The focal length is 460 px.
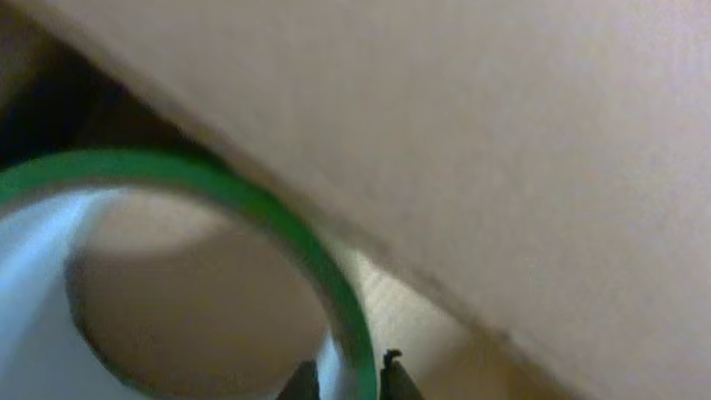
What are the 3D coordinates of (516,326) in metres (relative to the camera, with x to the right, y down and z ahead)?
(0.050, 0.039, 0.140)

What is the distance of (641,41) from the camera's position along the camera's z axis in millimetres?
127

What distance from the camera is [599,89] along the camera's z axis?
129 millimetres

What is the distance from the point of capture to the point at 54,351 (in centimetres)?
12.7

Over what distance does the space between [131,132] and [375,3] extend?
73 mm

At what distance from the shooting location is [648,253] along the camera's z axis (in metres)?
0.14

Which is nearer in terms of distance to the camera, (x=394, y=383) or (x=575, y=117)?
(x=394, y=383)

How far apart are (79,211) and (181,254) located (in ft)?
0.10

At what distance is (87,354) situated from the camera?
13.4 cm

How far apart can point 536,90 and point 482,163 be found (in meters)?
0.03

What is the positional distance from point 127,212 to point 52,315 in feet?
0.12

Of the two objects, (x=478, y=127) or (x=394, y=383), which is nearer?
(x=394, y=383)

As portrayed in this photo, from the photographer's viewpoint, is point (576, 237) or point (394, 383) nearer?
point (394, 383)

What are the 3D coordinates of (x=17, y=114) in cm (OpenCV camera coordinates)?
(-8.9, -2.3, 11.9)

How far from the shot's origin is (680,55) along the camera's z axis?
0.13 meters

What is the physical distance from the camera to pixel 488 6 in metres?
0.12

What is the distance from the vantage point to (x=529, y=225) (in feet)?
0.44

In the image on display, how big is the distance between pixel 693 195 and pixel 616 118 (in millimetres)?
36

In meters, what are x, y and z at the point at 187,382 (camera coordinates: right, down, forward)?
(-0.052, 0.056, 0.138)

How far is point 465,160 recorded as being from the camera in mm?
128

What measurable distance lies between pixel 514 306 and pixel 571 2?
87 mm
